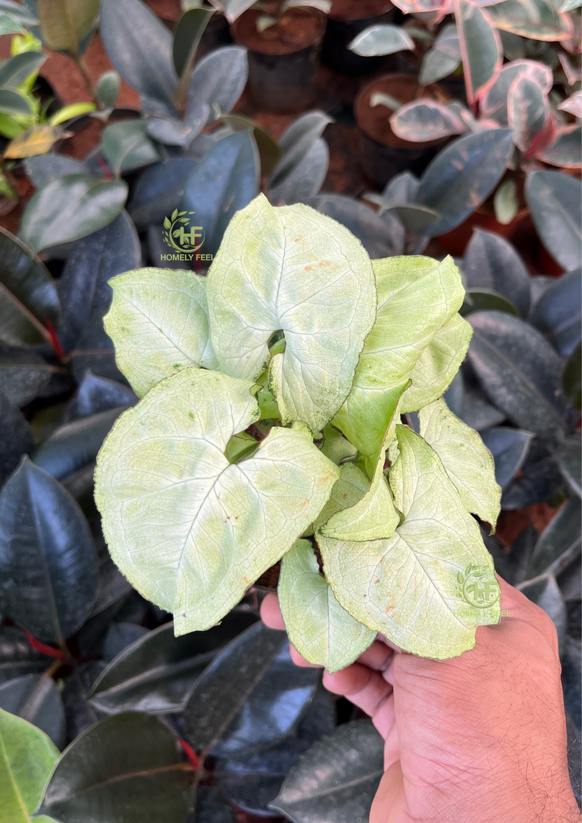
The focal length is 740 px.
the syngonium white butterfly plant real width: 0.191 m
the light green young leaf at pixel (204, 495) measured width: 0.102 m
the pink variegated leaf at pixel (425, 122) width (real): 0.045 m
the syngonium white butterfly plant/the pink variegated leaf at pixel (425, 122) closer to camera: The syngonium white butterfly plant
